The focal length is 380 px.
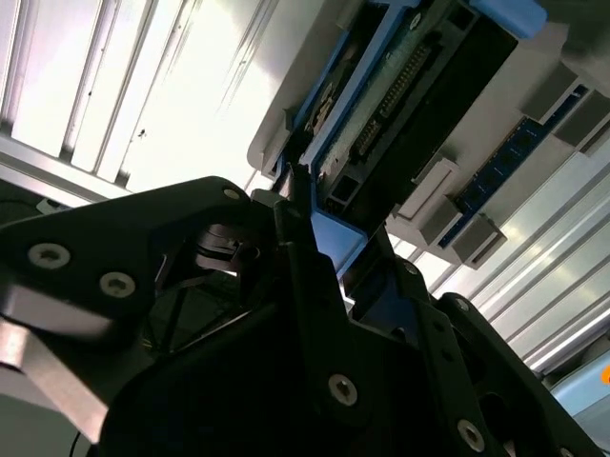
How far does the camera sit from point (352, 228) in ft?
0.401

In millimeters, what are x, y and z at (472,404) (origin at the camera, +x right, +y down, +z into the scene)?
(34, 36, 75)

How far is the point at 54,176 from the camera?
0.276 m

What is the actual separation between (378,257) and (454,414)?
64mm

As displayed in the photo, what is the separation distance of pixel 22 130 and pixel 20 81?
0.034m

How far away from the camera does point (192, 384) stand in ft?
0.201

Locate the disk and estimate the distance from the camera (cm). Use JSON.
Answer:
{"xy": [410, 86], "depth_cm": 10.6}

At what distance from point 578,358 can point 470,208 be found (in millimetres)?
269

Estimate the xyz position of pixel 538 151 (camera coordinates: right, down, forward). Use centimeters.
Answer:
(17.1, -5.4, 27.1)

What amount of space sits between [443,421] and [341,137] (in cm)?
9.5

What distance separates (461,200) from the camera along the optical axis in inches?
11.02

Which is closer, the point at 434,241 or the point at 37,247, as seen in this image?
the point at 37,247

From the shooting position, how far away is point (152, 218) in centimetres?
8.4

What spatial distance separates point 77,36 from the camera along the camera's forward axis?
0.227m

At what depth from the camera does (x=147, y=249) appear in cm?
7.5

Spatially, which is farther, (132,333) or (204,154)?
(204,154)

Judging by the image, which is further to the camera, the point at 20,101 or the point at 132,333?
the point at 20,101

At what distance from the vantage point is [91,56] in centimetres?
23.4
